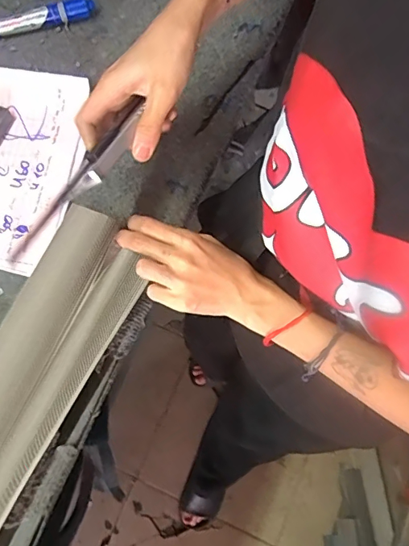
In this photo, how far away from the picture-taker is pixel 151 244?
1.277ft

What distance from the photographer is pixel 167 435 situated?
1267 millimetres

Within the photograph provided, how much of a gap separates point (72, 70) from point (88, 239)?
204 millimetres

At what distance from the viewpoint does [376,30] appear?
21.0 centimetres

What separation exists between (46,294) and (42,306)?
0.42 inches

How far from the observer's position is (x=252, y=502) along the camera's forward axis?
121.7 centimetres

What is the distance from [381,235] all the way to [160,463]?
46.09 inches

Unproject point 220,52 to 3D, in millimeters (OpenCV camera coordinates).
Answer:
(15, -232, 497)

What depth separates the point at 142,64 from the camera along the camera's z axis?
34.8 cm

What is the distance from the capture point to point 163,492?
122.4 cm

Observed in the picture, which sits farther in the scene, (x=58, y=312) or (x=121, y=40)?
(x=121, y=40)

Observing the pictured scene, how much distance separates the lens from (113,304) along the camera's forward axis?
401mm

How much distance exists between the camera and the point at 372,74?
0.21m

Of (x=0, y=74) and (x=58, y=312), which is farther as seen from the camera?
(x=0, y=74)

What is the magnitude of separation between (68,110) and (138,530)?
114.0cm

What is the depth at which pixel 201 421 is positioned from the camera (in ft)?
4.23

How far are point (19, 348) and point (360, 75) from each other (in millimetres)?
322

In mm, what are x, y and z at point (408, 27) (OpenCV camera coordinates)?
(84, -102, 201)

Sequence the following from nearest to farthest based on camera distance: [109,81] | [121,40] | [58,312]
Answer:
[109,81] → [58,312] → [121,40]

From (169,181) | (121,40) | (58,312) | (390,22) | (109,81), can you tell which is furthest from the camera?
(121,40)

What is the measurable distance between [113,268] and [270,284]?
5.53 inches

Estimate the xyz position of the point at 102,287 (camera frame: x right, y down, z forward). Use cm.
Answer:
(-9.2, 1.4, 40.3)

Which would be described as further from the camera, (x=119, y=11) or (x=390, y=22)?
(x=119, y=11)
